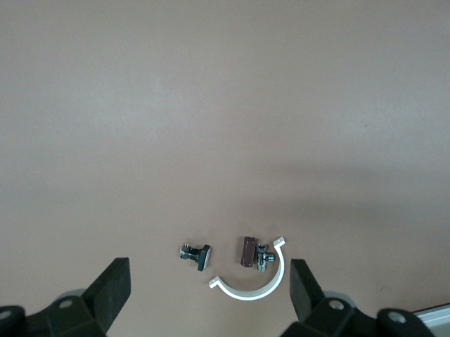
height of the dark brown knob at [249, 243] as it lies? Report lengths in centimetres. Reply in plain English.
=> Its top is 2.6 cm up.
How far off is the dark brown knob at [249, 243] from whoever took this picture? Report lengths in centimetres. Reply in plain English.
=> It's 59.7 cm away.
